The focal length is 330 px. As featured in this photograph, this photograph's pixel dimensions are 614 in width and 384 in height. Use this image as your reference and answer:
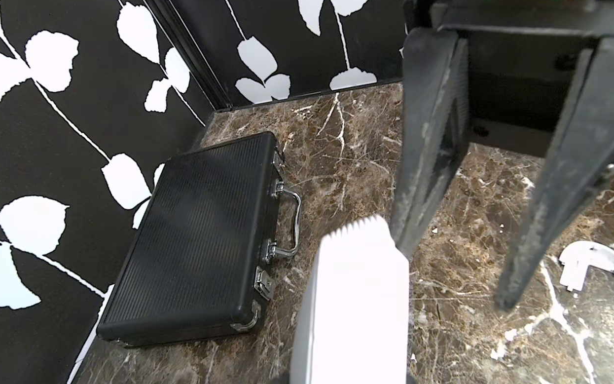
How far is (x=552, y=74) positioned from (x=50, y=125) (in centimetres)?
61.3

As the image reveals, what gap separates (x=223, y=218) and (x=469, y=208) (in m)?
0.332

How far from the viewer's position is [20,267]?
47.6 cm

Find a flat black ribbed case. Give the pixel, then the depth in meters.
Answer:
(198, 242), 0.463 meters

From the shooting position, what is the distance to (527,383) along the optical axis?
0.933 ft

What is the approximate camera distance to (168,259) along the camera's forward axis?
0.464 m

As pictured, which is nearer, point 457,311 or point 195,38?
point 457,311

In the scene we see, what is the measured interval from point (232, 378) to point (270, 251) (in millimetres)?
148

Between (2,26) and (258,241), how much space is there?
1.380 feet

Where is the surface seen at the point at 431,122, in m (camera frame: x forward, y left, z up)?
(0.111, -0.043, 0.022)

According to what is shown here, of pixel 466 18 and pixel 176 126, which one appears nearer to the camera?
pixel 466 18

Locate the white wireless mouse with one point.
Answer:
[351,349]

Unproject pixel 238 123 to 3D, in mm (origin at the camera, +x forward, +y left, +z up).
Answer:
(741, 143, 138)

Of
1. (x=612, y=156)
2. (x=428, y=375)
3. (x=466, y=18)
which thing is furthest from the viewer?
(x=428, y=375)

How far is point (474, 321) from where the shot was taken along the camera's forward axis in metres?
0.333

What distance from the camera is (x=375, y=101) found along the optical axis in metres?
0.615

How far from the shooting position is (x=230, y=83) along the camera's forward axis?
0.836m

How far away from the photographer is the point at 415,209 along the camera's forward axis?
0.373 feet

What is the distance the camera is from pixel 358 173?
0.522 meters
